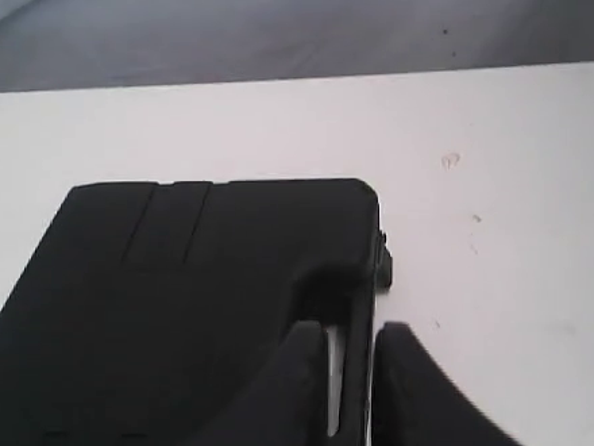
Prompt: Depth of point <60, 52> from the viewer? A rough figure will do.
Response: 94 cm

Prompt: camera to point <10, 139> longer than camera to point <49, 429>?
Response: yes

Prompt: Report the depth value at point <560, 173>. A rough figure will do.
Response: 51 cm

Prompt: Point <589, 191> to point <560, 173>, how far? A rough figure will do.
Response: 3 cm

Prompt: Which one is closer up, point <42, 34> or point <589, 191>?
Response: point <589, 191>

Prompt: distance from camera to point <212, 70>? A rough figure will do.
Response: 95 cm

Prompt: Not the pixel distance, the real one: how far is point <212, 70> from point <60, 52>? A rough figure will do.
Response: 21 cm

